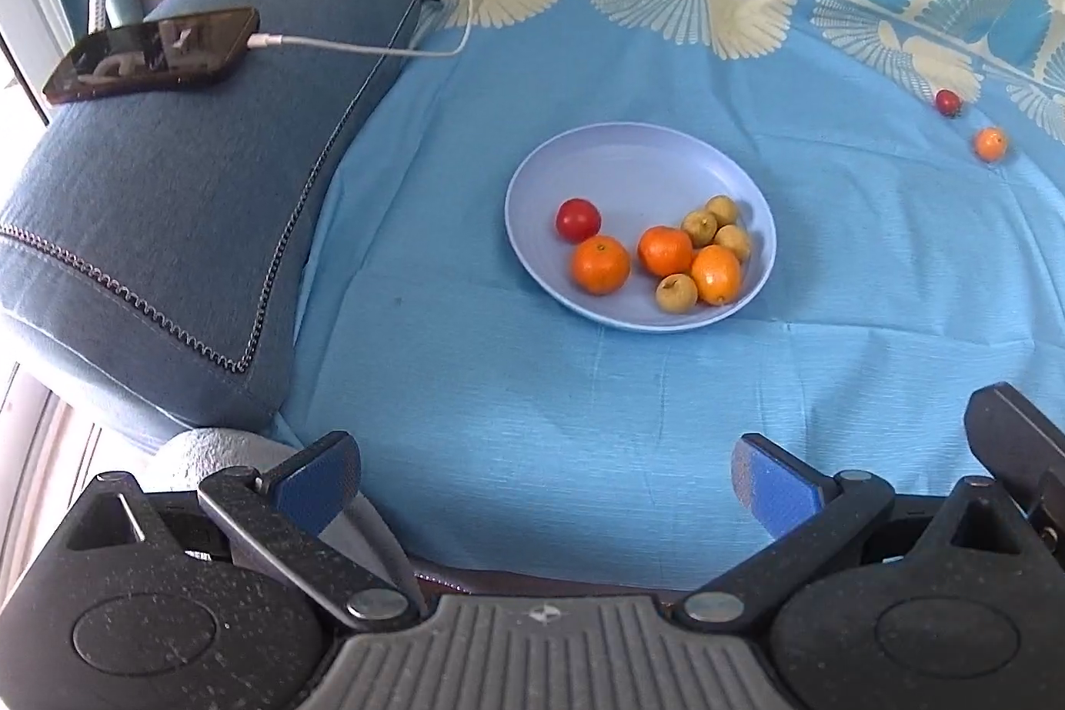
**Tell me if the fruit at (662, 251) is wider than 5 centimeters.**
No.

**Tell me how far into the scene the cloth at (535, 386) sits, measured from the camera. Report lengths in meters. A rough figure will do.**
Approx. 0.34 meters.

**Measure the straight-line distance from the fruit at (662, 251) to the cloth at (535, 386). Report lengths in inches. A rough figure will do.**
Approx. 5 inches.

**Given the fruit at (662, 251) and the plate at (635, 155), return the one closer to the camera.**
The fruit.

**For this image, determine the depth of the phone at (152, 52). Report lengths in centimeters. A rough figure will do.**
Approx. 27 centimeters.

